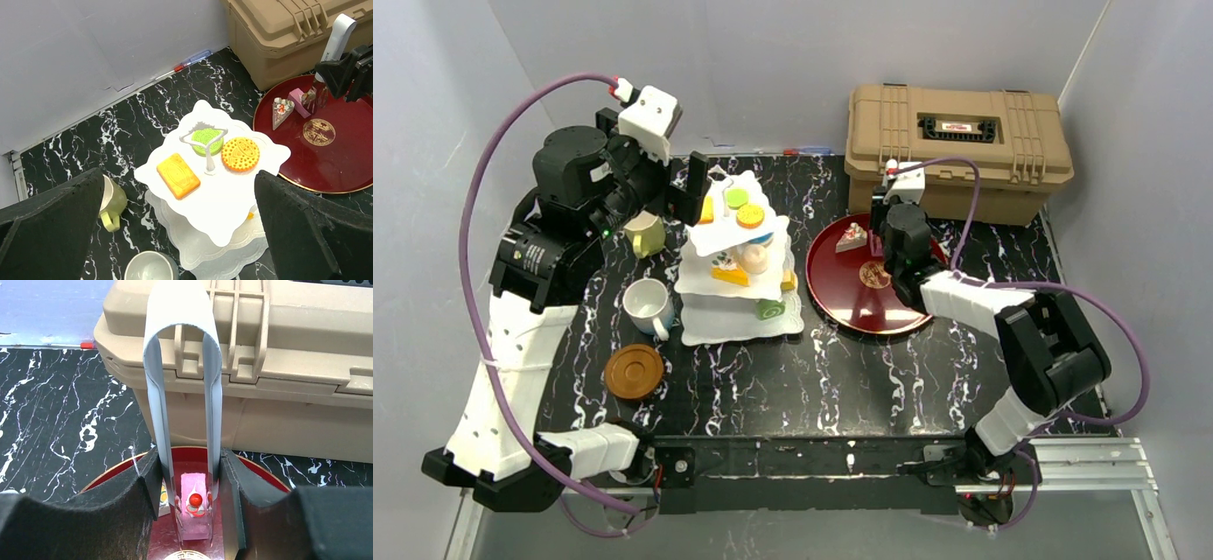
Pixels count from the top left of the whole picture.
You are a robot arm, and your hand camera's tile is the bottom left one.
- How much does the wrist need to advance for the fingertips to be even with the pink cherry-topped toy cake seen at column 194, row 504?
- 0.020 m along the approach axis.
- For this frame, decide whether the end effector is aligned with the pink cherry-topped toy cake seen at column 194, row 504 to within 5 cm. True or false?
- False.
